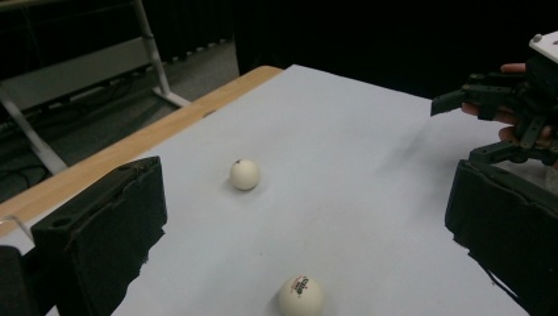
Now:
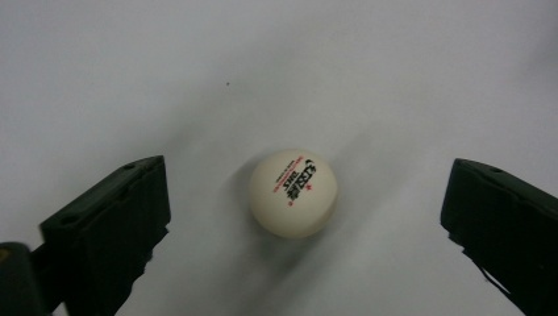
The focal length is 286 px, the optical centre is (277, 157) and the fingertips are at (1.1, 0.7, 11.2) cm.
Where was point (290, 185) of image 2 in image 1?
[297, 288]
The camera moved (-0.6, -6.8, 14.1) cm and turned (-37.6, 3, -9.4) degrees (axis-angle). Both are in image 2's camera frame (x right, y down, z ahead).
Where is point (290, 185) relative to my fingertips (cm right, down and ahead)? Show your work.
Same point in image 1: (297, 288)
Lens distortion: small
Corrected for the turn = (297, 288) rotated by (37.6, -3, 9.4) degrees = (276, 92)
Parallax in y = 92 − 185 = -93 px
Pixels from centre = 92 − 157 = -65 px
Depth = (focal length × move down − pixels from centre × move ahead) / parallax = (286 × (-6.8) − (-65) × 14.1) / (-93) = (-1944.8 − (-916.5)) / (-93) = -1028.3 / (-93) = 11.1 cm
Right of the camera = (x − centre x) × depth / focal length = (290 − 277) × 11.1 / 286 = 0.5 cm
Down from the camera = (y − centre y) × depth / focal length = (185 − 157) × 11.1 / 286 = 1.1 cm
Offset = (right, down, depth) − fingertips = (0.5, 1.1, 11.1) − (1.1, 0.7, 11.2) = (-0.6, 0.4, -0.1) cm
Between the fingers? yes
